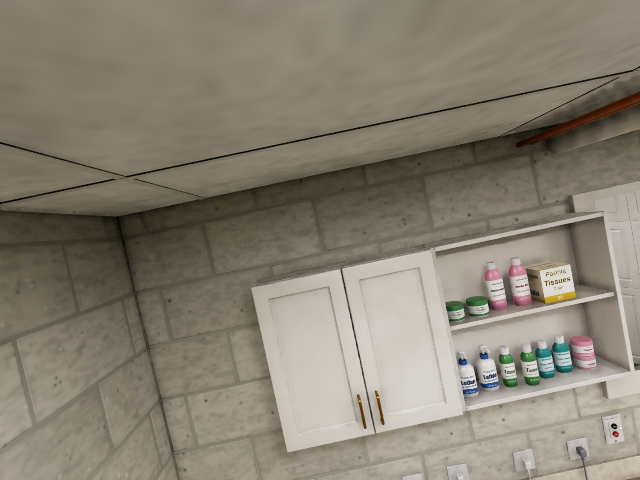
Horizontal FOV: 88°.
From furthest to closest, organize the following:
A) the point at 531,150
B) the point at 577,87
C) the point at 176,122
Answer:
the point at 531,150
the point at 577,87
the point at 176,122

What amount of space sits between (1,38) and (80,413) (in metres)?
1.033

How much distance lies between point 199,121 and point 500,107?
756 millimetres

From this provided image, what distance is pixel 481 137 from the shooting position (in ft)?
4.180

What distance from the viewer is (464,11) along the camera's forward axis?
37.8 cm

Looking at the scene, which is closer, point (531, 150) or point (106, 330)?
point (106, 330)

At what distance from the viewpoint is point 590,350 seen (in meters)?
1.244

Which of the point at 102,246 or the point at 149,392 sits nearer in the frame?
the point at 102,246

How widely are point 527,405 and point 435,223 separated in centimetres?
85.0

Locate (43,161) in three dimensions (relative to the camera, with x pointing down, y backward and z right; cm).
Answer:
(-13.2, -55.7, -46.3)

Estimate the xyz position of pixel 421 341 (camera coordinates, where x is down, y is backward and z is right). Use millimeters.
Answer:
(355, -1163, 355)

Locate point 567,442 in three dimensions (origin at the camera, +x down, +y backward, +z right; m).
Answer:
(0.838, -1.376, 1.025)

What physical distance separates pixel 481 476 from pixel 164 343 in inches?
55.96

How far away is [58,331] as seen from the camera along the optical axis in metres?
0.931

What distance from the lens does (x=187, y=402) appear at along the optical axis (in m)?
1.357

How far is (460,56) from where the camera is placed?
1.632 ft

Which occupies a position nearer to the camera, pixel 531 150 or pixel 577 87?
pixel 577 87

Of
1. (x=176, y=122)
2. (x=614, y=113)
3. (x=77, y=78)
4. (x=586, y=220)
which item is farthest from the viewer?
(x=586, y=220)

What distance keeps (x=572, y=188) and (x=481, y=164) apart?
0.384m

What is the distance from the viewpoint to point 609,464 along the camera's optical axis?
1.379 m

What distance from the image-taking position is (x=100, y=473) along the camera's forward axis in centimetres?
97.4

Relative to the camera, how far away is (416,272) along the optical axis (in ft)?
3.783

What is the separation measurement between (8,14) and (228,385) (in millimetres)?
1351
